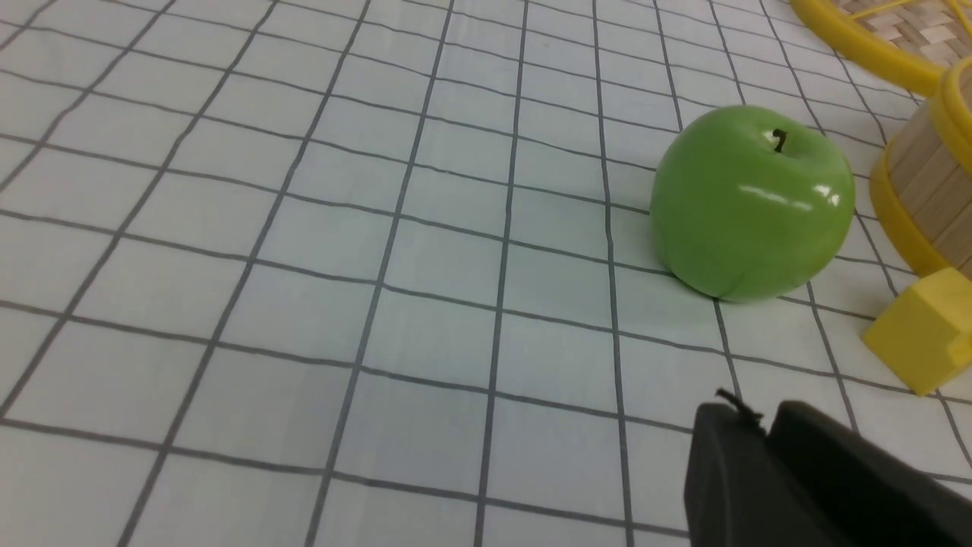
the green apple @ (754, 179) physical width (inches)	3
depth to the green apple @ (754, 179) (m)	0.26
